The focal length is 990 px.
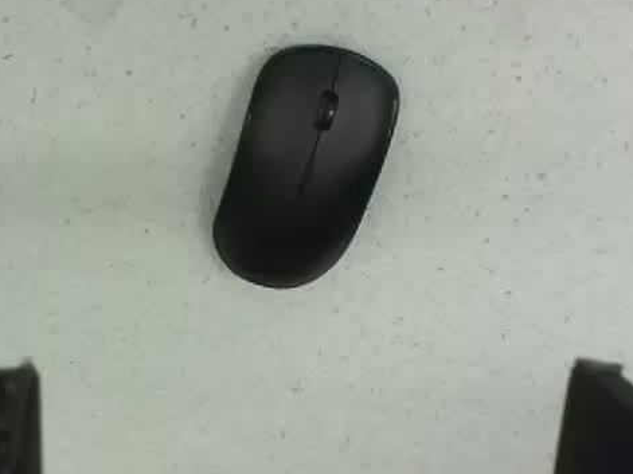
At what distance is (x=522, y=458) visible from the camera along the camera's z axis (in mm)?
548

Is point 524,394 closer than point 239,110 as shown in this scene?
No

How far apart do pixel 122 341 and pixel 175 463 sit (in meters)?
0.087

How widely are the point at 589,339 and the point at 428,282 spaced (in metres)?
0.083

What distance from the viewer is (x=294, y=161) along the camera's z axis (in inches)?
17.45

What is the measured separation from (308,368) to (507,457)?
0.117 metres

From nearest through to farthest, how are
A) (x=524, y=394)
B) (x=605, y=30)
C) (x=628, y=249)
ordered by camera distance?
(x=605, y=30)
(x=628, y=249)
(x=524, y=394)

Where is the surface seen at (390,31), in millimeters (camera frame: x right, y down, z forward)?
(29, -85, 432)

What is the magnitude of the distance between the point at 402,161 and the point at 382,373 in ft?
0.388

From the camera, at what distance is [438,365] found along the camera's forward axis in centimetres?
51.8

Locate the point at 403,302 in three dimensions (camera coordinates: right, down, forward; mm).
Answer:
(40, 32, 498)

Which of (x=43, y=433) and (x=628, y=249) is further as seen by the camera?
(x=43, y=433)

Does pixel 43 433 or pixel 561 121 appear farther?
pixel 43 433

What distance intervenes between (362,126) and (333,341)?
0.400ft

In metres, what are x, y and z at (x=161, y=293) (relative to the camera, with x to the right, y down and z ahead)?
(-0.077, 0.028, 0.491)

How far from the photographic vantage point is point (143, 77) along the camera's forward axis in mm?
436

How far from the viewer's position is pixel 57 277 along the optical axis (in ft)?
1.591

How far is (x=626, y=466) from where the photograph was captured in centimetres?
15.1

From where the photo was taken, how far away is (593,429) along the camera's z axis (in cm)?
16.0

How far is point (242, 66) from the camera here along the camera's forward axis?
1.430 ft

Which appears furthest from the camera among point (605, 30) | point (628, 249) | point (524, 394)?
point (524, 394)

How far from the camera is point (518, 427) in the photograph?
53.8 centimetres

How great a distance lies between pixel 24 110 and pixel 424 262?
201 mm
